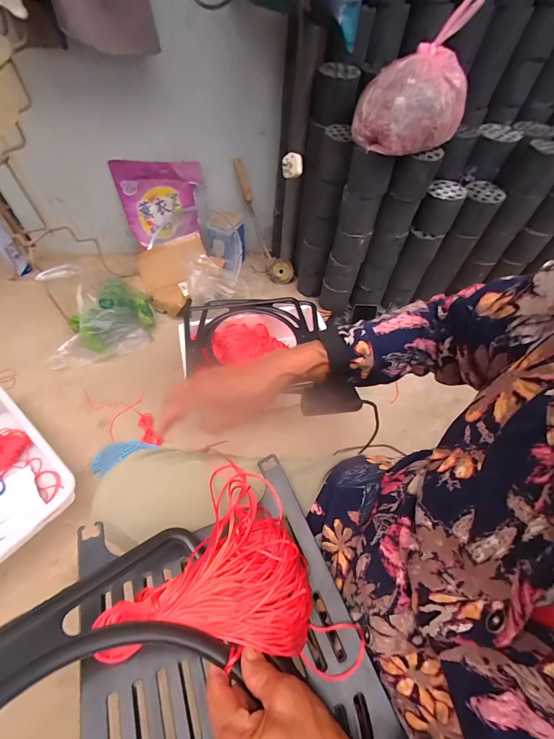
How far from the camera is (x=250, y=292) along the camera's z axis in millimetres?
1027

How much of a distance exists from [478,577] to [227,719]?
7.42 inches

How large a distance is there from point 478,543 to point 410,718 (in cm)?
16.1

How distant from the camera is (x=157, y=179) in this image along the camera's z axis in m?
1.09

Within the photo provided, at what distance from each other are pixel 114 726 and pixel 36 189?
1.35m

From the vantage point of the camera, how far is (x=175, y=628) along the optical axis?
0.836 feet

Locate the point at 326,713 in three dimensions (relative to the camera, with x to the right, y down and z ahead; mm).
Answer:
(32, 226, 200)

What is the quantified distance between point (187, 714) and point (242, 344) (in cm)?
72.6

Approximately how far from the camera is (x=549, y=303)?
0.24 meters

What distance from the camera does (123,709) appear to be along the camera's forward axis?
0.24 m

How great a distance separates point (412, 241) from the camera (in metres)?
0.94

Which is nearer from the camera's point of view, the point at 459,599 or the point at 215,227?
the point at 459,599

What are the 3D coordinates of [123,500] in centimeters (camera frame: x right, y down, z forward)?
(-18.0, 15.3, 35.7)

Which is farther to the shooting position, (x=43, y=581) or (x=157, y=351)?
(x=157, y=351)

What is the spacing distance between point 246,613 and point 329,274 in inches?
37.04

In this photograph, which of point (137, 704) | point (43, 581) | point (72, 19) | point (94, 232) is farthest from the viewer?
point (94, 232)

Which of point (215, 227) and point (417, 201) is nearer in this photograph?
point (417, 201)

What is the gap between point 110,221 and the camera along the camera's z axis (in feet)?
3.89

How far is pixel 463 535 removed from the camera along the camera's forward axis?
225mm

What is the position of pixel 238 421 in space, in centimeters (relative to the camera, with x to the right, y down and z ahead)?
(-11.1, 14.7, 88.0)

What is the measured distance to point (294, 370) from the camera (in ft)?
1.11

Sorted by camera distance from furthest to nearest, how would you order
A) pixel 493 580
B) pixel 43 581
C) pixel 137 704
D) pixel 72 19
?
pixel 72 19
pixel 43 581
pixel 137 704
pixel 493 580

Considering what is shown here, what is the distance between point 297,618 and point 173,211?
125.1 cm
